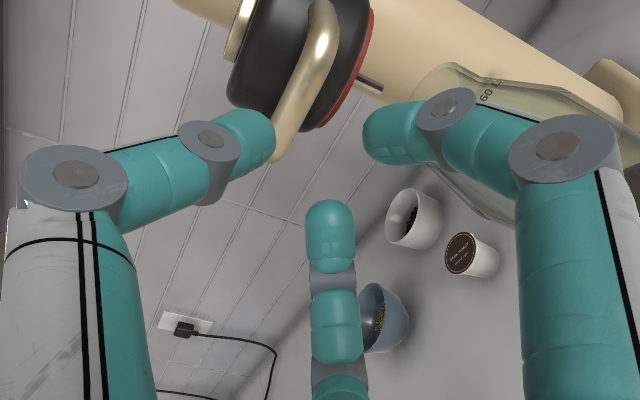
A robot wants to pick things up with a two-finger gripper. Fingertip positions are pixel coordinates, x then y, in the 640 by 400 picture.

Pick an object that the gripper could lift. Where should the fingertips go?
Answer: [[470, 289], [490, 231]]

